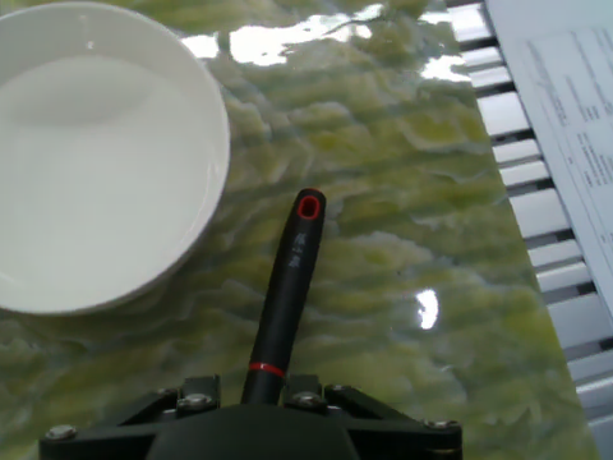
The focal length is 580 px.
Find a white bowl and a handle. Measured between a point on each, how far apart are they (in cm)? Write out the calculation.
White bowl: pixel (61, 146), depth: about 38.5 cm
Handle: pixel (294, 263), depth: about 36.5 cm
Difference in the image plane: about 17.2 cm
Depth difference = 38.5 - 36.5 = 2.0 cm
Total distance = sqrt(difference in the image plane^2 + depth difference^2) = sqrt(17.2^2 + 2.0^2) = 17.3 cm
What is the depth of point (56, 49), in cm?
36.7
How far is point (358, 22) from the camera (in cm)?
44.4
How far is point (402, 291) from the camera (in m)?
0.394
